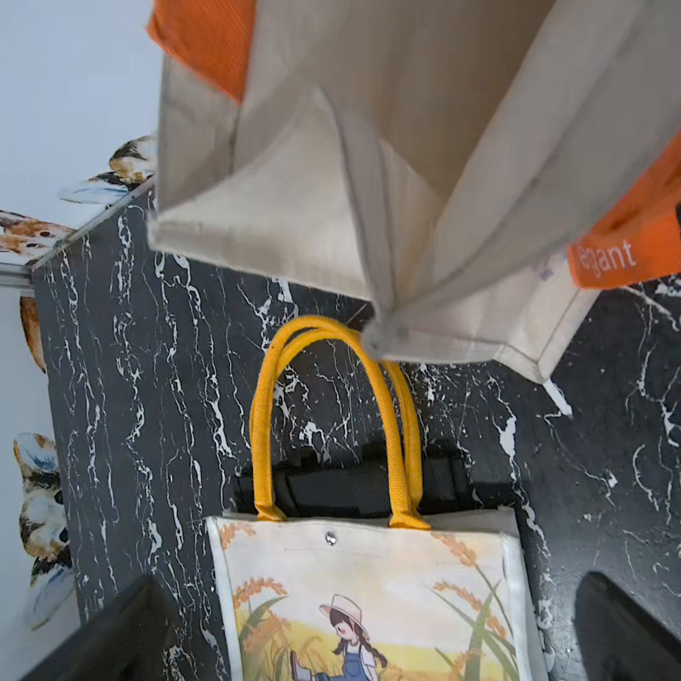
### Check whether the canvas bag at (416, 582) sits less than 15 centimeters away from the jaw tips.
Options: No | Yes
No

### Say how far the tool tip is from the orange strap at (203, 14).
Options: 10.9 centimeters | 32.8 centimeters | 6.3 centimeters | 18.9 centimeters
18.9 centimeters

